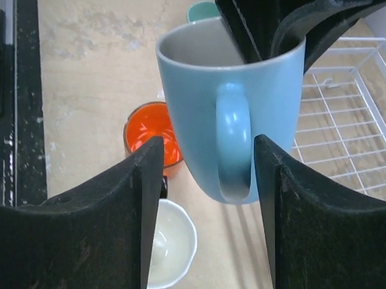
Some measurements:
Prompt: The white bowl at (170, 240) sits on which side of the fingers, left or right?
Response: left

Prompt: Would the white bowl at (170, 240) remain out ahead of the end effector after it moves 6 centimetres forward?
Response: no

